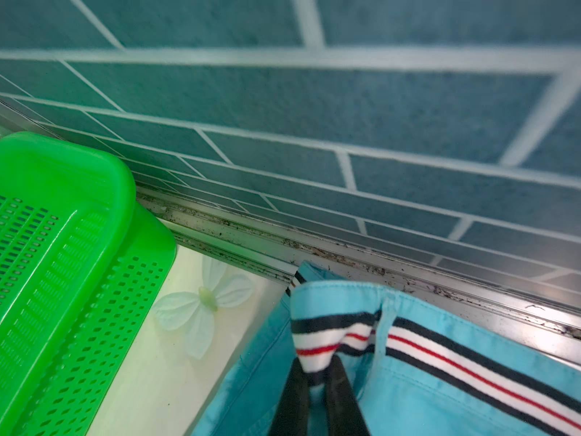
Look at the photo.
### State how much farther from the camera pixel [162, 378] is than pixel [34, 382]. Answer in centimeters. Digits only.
7.1

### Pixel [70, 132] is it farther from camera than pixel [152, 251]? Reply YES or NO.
YES.

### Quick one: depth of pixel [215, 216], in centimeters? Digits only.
33.8

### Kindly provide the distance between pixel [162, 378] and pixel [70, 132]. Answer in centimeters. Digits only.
25.8

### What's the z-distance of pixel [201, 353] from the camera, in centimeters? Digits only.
23.4

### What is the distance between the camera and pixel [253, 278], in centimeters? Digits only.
24.5

